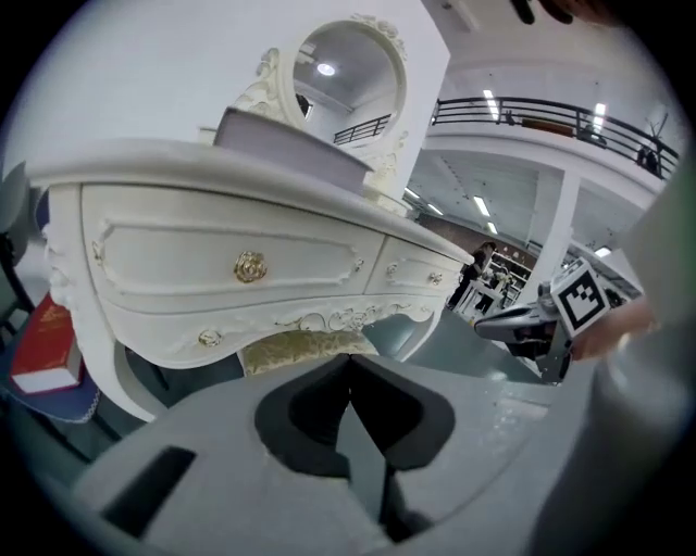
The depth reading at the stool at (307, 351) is 0.36 m.
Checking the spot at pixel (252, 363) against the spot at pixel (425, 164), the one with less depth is the spot at pixel (252, 363).
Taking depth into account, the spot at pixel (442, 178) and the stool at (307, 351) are 4.78 m apart.
